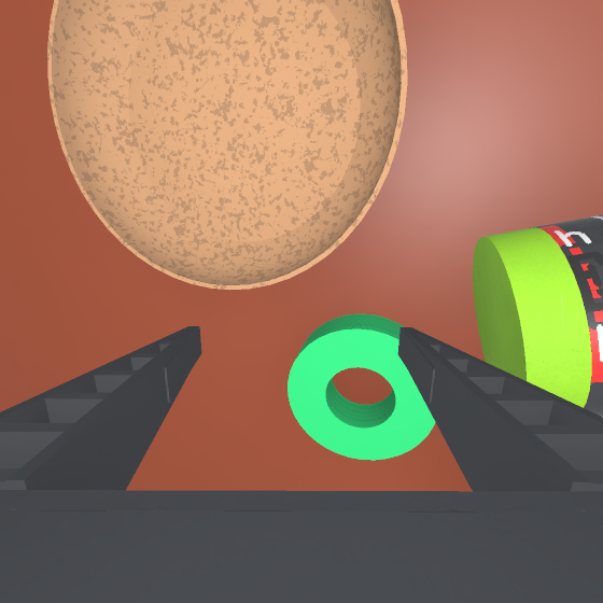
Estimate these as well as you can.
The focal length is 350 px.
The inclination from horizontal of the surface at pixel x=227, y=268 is 58°.
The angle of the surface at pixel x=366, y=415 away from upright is 0°.
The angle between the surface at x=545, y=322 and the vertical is 70°.
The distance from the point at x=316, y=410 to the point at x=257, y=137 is 5.0 inches.
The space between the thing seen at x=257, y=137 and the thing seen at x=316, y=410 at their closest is 1.3 inches.
